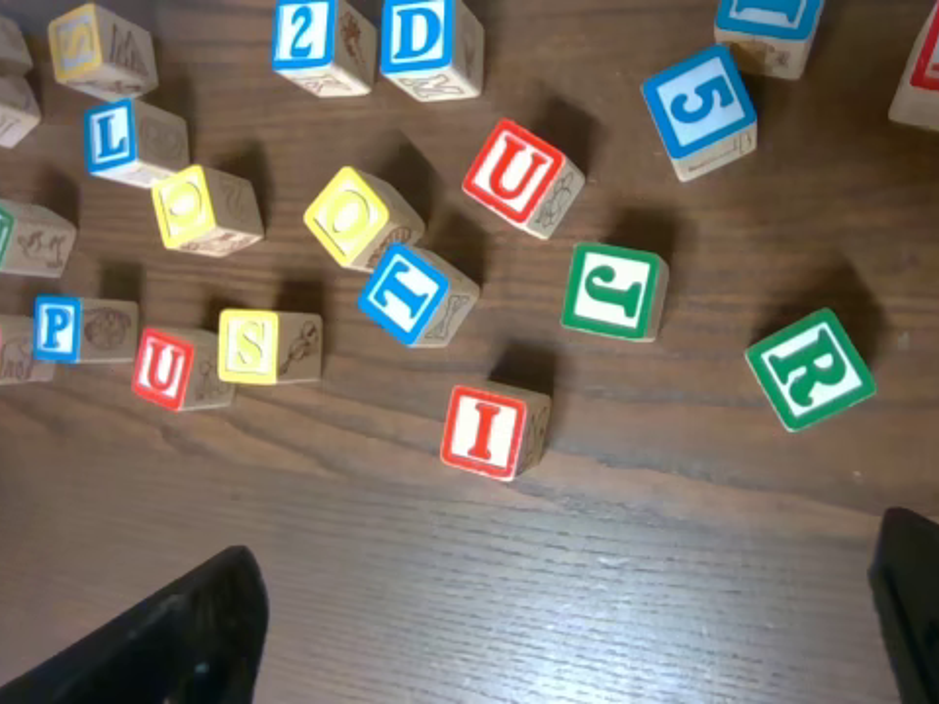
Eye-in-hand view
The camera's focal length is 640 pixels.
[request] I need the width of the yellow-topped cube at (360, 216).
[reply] My estimate is 1.4 in.
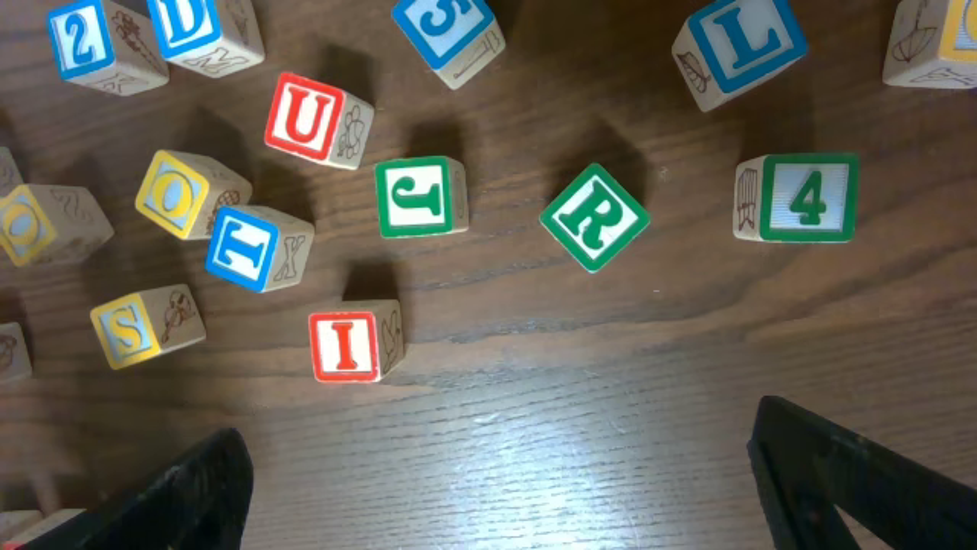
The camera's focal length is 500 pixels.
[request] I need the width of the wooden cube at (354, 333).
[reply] My estimate is 1.6 in.
